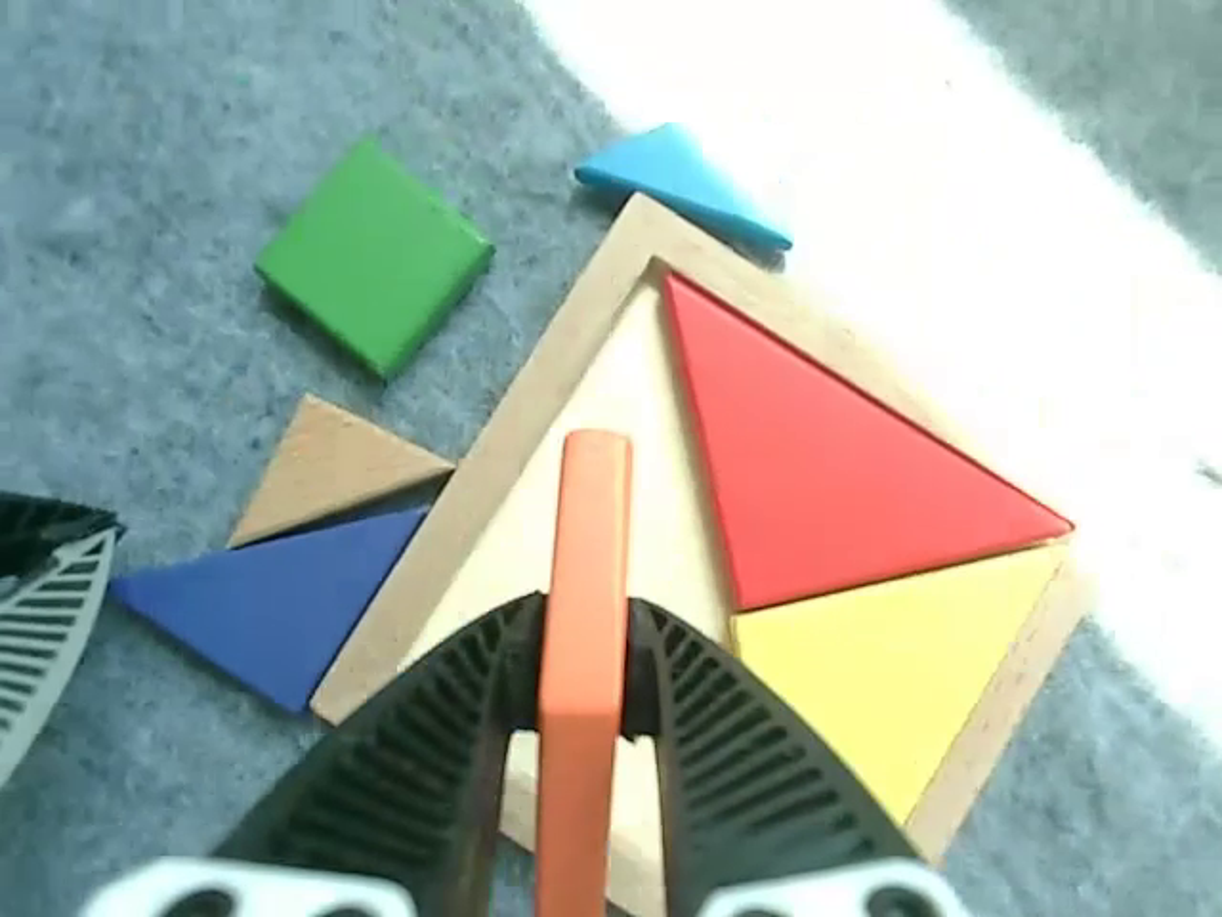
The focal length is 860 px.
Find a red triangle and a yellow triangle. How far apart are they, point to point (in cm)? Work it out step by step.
Red triangle: at (821, 469), depth ≈ 17.1 cm
Yellow triangle: at (898, 660), depth ≈ 16.9 cm
Offset across the image ≈ 4.0 cm
Depth offset = 17.1 − 16.9 = 0.2 cm
Total distance = √(offset across the image² + depth offset²) = √(4.0² + 0.2²) = 4.0 cm
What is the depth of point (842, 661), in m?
0.169
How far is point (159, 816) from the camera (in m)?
0.174
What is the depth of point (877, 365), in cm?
17.4
